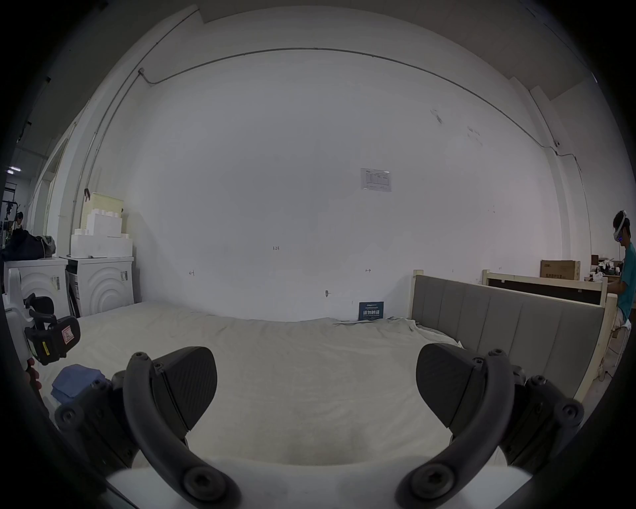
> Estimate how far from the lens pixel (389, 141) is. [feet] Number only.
4.1
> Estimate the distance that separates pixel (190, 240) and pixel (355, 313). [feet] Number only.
4.3
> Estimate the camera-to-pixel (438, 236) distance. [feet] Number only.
4.2
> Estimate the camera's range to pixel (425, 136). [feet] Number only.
4.1
